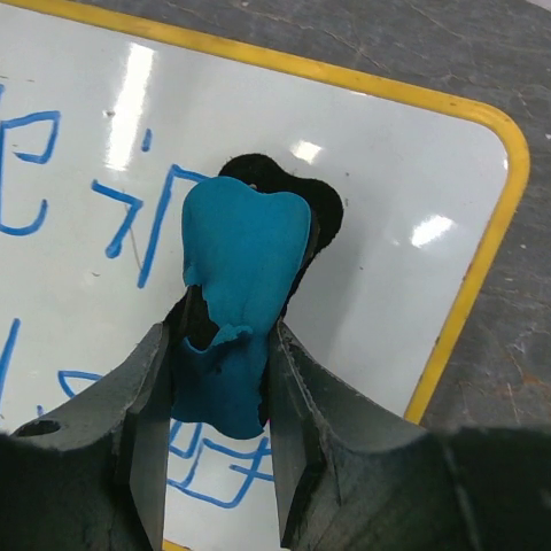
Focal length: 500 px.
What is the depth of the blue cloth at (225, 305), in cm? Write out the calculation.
True size ≈ 6.4 cm
Edge pixels: (198, 421), (253, 190)
Size in pixels = sqrt((253 - 198)^2 + (421 - 190)^2) = 237 px
Depth = focal length * true size / size in pixels = 500 * 6.4 / 237 = 13.5 cm
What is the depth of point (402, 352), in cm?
17.5
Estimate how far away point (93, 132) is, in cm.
17.6
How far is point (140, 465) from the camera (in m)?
0.076
